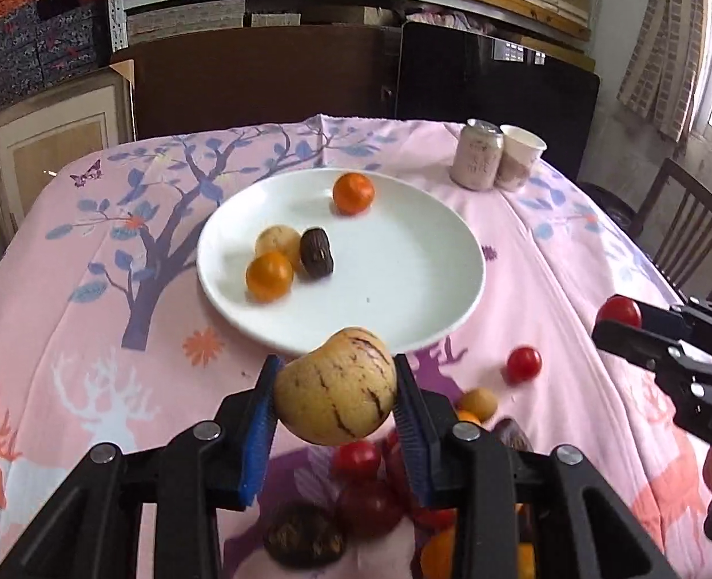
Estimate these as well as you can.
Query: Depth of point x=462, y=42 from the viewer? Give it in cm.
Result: 90 centimetres
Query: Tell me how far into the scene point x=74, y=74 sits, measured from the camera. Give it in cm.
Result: 74 centimetres
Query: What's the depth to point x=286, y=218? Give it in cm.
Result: 36 centimetres
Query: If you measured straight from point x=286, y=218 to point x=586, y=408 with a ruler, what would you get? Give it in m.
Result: 0.34 metres
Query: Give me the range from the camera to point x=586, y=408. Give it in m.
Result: 0.24 metres
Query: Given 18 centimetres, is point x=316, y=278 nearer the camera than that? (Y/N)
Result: N
